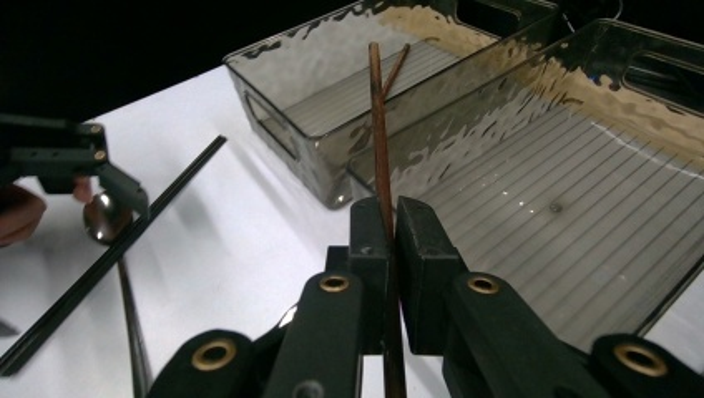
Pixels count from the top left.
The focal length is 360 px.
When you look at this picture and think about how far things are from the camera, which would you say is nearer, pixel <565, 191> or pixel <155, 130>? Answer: Pixel <565, 191>
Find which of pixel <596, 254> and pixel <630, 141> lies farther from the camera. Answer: Pixel <630, 141>
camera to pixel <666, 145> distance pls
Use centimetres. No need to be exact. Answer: Roughly 29 cm
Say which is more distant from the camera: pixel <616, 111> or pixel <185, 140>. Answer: Pixel <185, 140>
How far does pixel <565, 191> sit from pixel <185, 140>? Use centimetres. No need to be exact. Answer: Roughly 35 cm
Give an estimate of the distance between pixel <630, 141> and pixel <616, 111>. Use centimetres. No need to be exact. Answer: Roughly 3 cm
